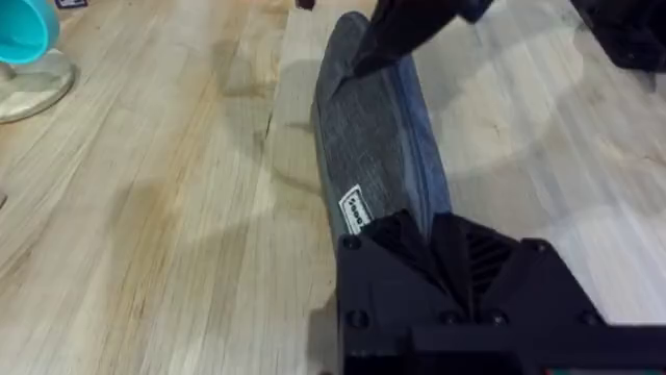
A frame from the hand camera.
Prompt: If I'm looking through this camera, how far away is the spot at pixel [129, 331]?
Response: 22.2 cm

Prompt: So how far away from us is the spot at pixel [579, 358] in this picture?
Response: 8.5 cm

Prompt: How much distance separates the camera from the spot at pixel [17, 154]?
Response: 29.1 cm

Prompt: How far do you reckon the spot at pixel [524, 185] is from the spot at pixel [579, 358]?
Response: 25.8 cm

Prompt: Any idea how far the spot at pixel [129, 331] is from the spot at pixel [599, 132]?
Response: 42.5 cm

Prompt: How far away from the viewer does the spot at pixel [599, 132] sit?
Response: 36.4 cm

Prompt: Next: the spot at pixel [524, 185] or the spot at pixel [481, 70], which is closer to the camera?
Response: the spot at pixel [524, 185]

